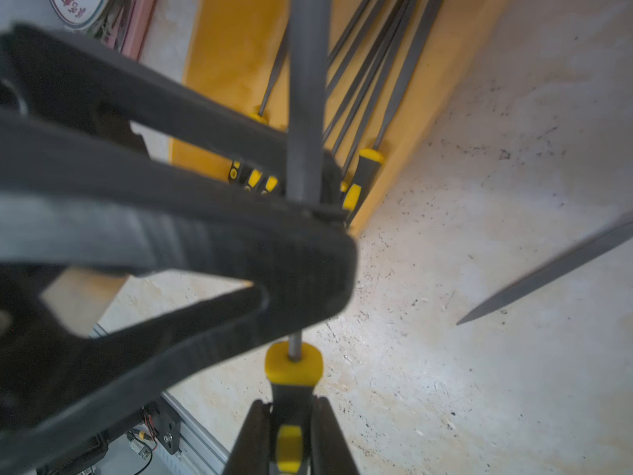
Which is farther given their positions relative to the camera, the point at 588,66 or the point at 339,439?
the point at 588,66

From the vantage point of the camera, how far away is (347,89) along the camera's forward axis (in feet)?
0.651

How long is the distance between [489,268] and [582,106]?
0.085 meters

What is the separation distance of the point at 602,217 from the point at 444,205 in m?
0.069

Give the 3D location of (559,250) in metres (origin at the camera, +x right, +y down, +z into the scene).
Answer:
(0.129, 0.007, 0.157)

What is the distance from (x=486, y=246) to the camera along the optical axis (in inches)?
6.78

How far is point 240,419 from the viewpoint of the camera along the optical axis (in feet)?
0.994

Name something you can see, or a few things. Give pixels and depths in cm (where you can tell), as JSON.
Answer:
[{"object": "yellow storage box", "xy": [433, 82]}, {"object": "file", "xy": [305, 102]}, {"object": "black-and-yellow handle", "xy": [293, 366]}, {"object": "table", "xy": [491, 391], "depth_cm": 18.0}]

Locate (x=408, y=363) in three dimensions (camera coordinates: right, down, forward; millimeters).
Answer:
(67, 87, 203)

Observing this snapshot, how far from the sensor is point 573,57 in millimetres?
147

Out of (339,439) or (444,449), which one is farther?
(444,449)

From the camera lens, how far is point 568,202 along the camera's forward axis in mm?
154

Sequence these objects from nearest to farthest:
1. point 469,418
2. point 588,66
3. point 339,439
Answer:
point 339,439, point 588,66, point 469,418

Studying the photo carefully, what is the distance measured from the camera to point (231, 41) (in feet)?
0.604

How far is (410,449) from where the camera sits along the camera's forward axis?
0.209m

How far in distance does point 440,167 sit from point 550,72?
0.061 m

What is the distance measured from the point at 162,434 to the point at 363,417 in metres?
0.344

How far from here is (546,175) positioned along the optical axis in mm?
156
